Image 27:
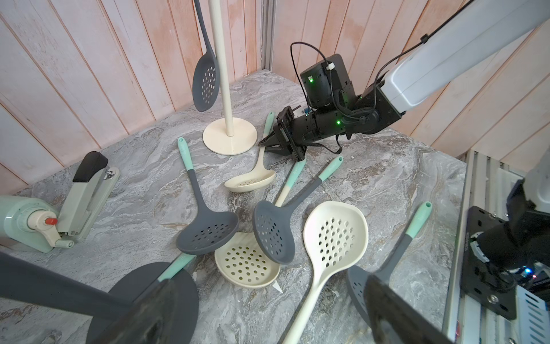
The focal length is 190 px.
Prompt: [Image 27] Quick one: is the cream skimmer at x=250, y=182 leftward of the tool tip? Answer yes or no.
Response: Yes

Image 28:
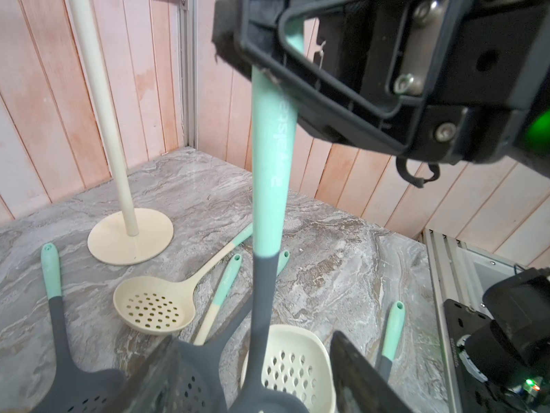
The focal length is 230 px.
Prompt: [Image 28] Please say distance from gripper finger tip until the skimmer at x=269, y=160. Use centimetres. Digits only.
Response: 6.9

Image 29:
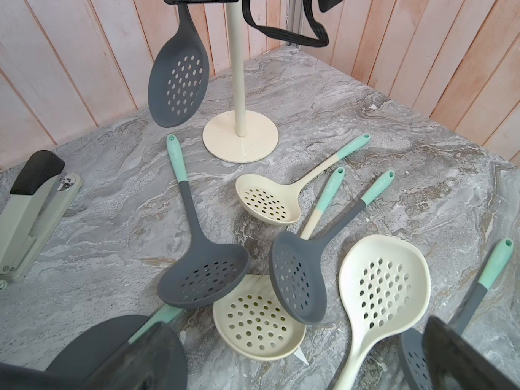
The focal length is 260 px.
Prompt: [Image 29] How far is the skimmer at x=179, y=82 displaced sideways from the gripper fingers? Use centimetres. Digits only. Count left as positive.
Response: 13.1

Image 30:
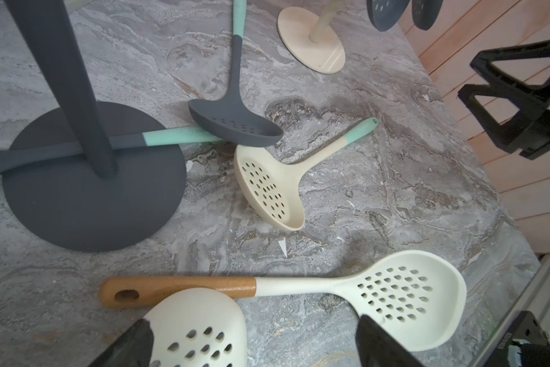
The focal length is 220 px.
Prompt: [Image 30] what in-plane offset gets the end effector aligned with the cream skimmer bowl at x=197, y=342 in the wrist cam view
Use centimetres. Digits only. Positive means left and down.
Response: (3.9, 6.3)

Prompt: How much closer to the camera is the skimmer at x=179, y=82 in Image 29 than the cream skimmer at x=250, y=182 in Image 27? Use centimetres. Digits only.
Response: 12.7

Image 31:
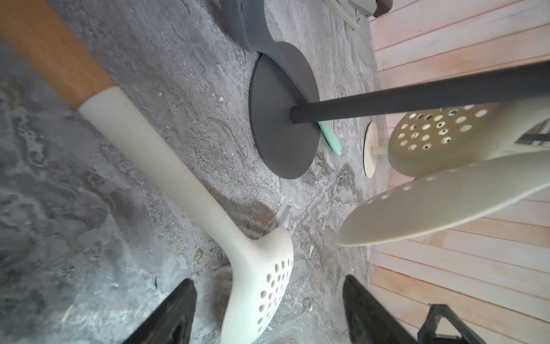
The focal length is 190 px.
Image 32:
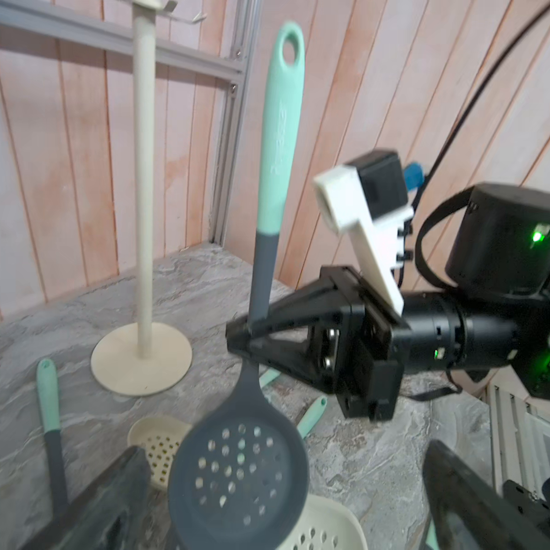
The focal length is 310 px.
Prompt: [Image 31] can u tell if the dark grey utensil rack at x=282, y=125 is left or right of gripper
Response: right

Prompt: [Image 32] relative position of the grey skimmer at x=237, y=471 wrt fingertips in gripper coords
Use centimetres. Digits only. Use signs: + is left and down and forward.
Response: (3.5, 12.9, 8.0)

